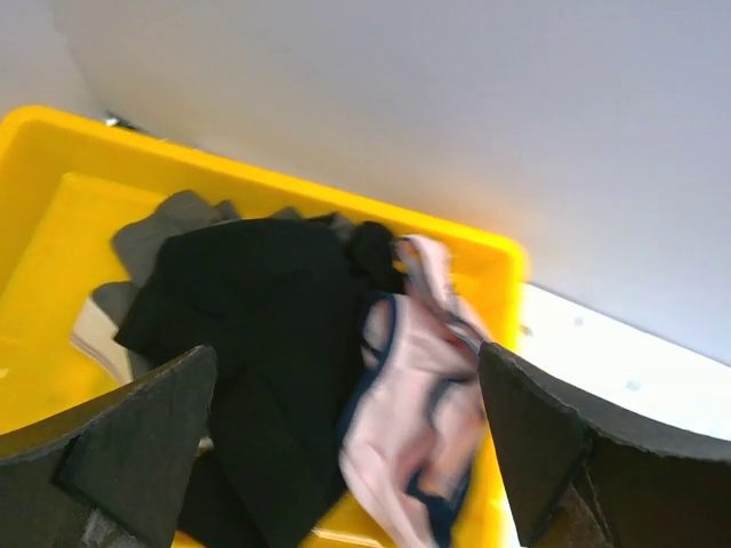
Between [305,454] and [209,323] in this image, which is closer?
[305,454]

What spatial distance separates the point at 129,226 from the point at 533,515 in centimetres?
30.5

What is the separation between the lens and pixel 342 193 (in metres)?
0.317

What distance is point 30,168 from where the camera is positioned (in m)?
0.303

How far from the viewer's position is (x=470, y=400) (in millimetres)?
290

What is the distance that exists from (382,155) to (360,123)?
0.100 feet

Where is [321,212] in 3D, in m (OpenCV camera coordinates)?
(-0.037, -0.047, 0.323)

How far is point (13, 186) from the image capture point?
11.52 inches

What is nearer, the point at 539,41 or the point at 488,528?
the point at 539,41

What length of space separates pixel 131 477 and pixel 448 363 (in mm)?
210

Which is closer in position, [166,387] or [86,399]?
[166,387]

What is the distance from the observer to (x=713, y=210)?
0.852 ft

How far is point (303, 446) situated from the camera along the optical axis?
237mm

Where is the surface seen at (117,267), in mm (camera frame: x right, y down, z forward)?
(-188, -7, 325)

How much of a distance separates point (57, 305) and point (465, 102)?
304 millimetres

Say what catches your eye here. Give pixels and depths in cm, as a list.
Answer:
- pale pink underwear (416, 422): 28.3 cm

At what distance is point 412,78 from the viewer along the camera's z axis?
246 millimetres

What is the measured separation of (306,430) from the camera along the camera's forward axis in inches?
9.39
